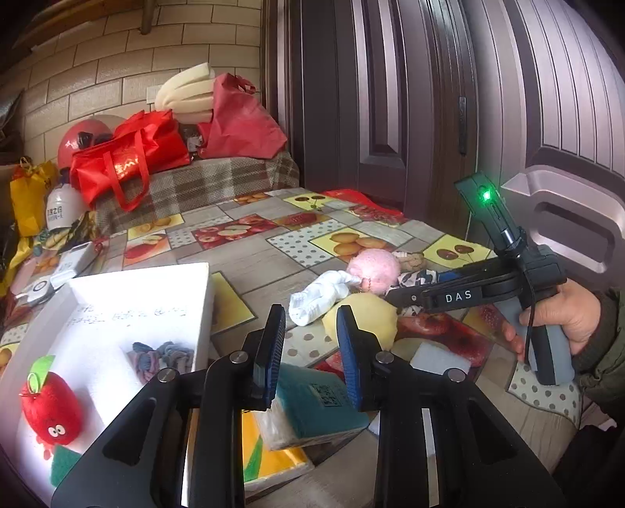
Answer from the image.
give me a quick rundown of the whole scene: A gripper with two dark jaws is over a table with a patterned fruit-print cloth, with a white open box on the left and a small pile of soft-looking items and packs in the middle. On the right a hand holds a dark handheld device with a green light on it. Red bags sit at the back against a tiled wall, next to dark panelled doors.
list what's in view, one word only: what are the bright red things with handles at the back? bags
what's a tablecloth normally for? covering and protecting a table
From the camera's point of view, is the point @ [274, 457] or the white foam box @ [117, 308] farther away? white foam box
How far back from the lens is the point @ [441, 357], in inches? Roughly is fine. 6
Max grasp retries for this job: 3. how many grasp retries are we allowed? We're allowed 3 grasp retries.
